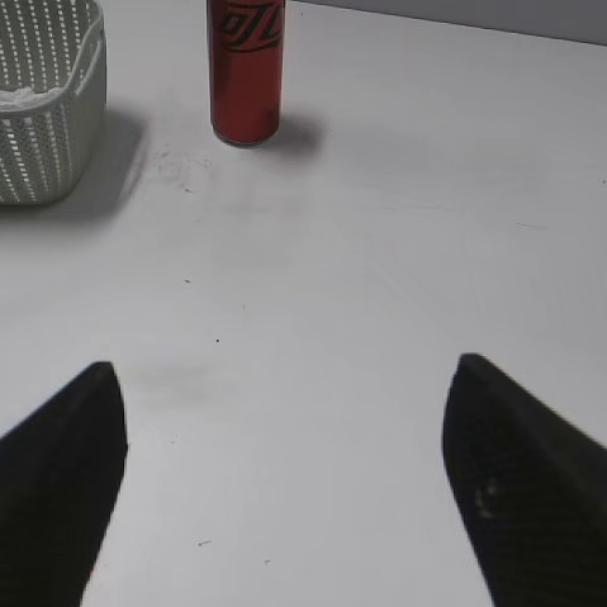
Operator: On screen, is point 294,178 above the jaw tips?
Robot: yes
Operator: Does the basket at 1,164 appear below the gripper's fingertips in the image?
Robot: no
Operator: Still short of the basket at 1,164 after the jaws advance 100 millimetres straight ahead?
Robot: yes
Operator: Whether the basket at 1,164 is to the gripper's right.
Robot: no
